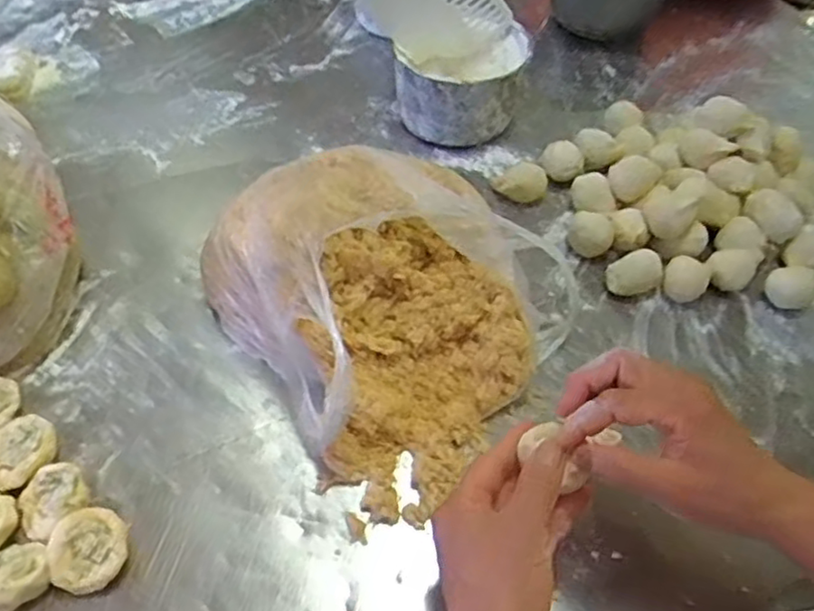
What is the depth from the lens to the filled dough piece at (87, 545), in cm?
45.4
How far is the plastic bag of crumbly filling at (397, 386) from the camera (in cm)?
54.9
